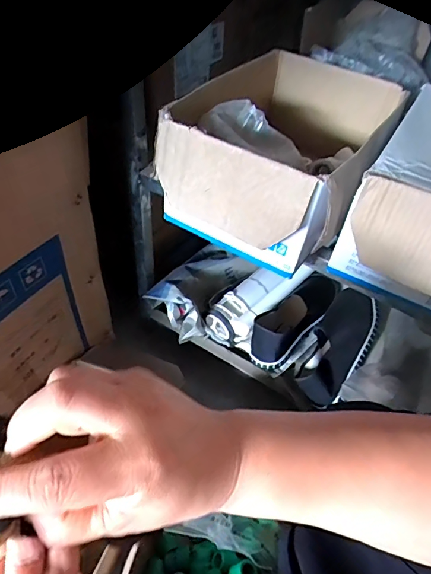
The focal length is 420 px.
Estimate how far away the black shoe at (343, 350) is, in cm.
80.3
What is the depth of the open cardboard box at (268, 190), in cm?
59.1
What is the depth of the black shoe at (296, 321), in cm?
84.2
